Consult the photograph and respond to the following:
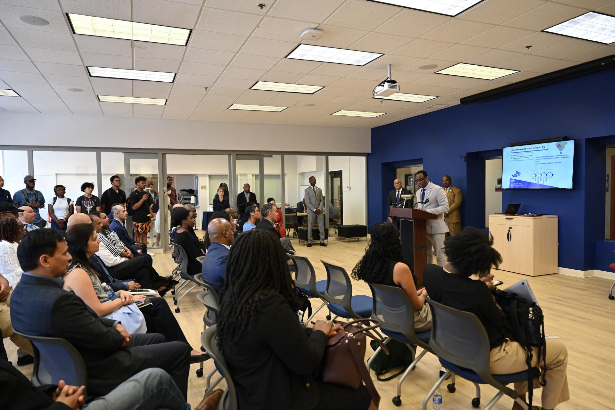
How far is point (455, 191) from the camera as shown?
8602 mm

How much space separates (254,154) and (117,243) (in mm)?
6478

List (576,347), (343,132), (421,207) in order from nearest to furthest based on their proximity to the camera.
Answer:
(576,347) < (421,207) < (343,132)

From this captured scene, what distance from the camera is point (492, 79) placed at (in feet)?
22.1

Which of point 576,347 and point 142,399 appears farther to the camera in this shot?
point 576,347

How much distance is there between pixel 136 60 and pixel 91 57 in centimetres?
57

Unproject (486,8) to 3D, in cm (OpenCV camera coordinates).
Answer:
(189, -207, 404)

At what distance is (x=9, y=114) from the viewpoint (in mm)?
8469

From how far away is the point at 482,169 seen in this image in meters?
8.73

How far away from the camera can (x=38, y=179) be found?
8844mm

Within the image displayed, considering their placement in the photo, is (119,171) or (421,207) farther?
(119,171)

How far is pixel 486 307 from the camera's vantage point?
80.4 inches

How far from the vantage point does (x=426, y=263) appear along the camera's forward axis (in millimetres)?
5633

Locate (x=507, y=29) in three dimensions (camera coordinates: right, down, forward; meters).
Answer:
(2.40, -2.10, 4.59)

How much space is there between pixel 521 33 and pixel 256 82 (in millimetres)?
3979

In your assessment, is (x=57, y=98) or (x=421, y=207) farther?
(x=57, y=98)

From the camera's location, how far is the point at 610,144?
6.23m

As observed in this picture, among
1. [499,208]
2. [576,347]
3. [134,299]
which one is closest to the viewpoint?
[134,299]

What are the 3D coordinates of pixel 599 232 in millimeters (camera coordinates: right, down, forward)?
(4925, 462, 6457)

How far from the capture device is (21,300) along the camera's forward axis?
1828 mm

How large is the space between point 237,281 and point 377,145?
34.3 ft

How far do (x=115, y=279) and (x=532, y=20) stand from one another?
17.8ft

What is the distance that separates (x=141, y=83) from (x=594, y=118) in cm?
739
